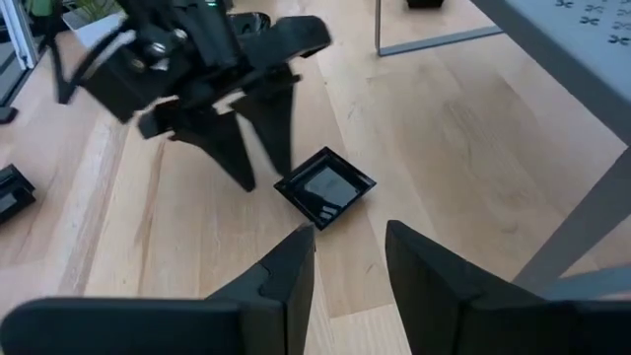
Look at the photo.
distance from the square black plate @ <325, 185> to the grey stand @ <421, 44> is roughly 9.8 in
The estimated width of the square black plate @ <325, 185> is 2.4 in.
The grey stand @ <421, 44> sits 15.8 in from the camera.
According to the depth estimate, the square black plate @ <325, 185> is 10.8 in from the camera.
